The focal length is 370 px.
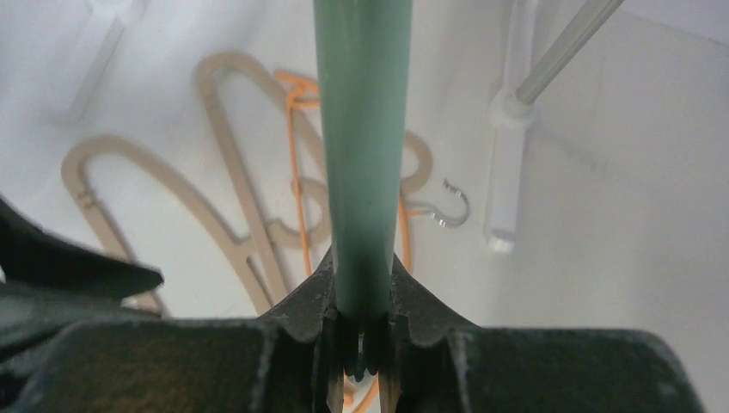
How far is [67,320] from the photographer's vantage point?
0.193 m

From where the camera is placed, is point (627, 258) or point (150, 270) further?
point (627, 258)

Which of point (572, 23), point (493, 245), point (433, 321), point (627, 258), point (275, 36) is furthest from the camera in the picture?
point (275, 36)

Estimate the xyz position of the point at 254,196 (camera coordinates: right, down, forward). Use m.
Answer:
(-0.129, -0.011, 0.422)

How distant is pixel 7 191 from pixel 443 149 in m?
0.493

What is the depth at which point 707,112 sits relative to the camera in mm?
509

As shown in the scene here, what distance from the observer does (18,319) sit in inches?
7.15

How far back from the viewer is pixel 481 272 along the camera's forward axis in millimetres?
420

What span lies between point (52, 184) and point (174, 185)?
0.132 m

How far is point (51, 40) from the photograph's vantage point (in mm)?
456

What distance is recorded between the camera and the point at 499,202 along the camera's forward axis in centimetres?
42.9

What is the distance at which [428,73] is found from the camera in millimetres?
488

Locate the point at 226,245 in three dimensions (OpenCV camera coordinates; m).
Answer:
(-0.152, 0.042, 0.400)

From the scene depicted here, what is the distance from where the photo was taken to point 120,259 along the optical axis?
25.7 centimetres

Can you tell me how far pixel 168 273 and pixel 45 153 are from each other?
0.202 metres

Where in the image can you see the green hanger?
[361, 129]

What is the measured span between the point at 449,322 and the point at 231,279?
1.195 feet

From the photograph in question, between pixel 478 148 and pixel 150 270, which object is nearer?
pixel 150 270
